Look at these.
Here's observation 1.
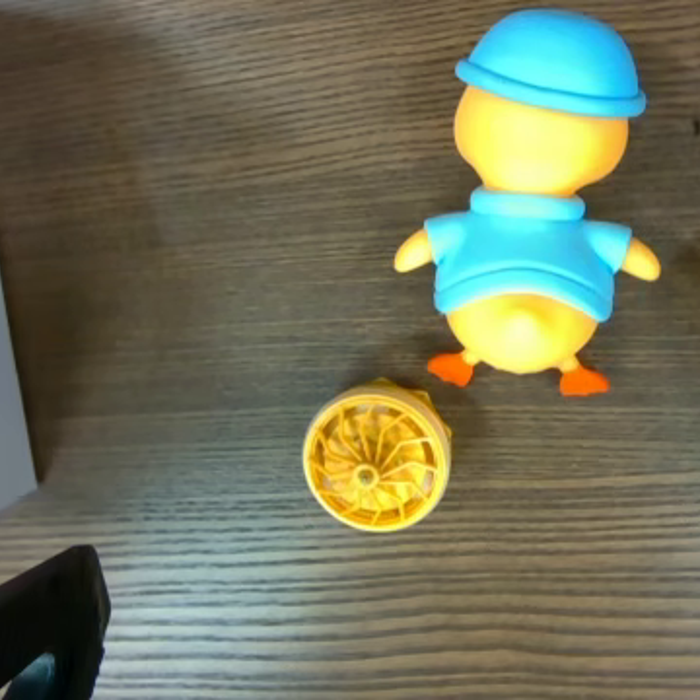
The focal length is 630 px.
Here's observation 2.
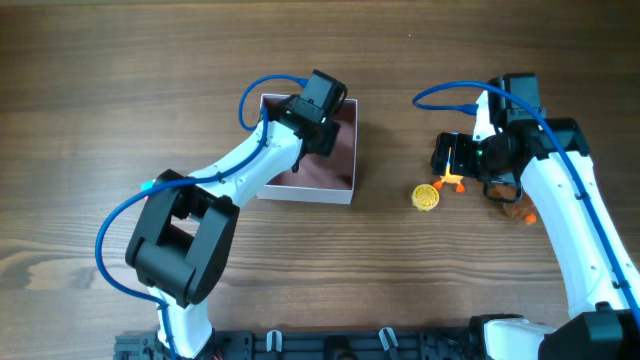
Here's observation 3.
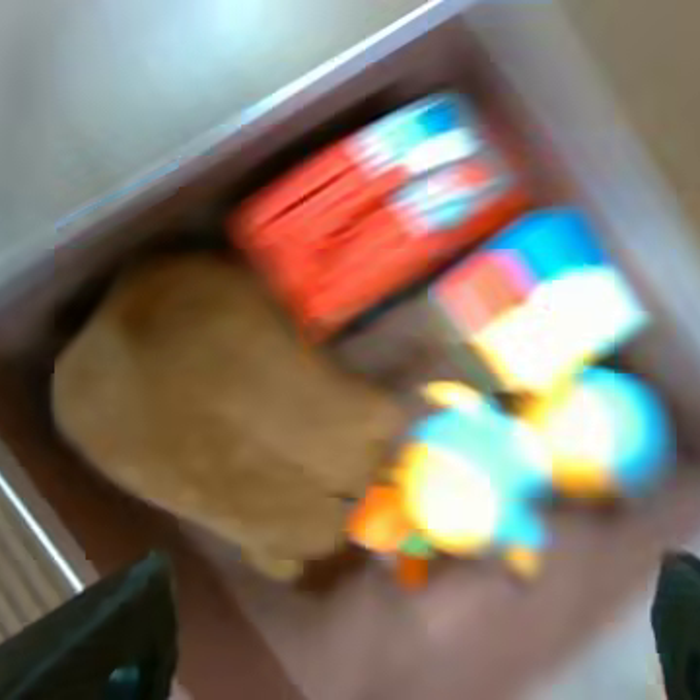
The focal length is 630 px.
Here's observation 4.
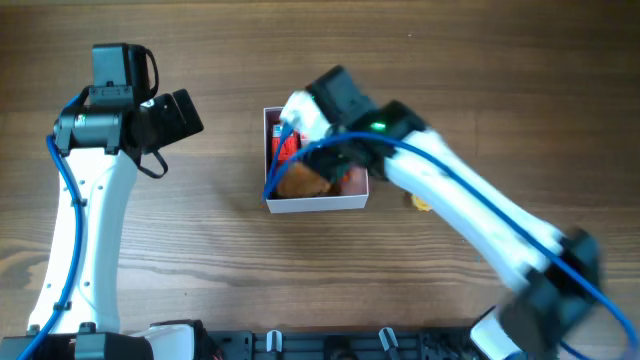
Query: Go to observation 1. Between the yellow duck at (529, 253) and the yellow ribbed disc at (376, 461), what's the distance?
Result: About 89 millimetres.
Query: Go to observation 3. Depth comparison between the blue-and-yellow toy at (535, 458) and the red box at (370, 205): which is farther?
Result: The blue-and-yellow toy.
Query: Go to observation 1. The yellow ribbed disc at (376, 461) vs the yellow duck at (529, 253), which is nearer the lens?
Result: The yellow duck.
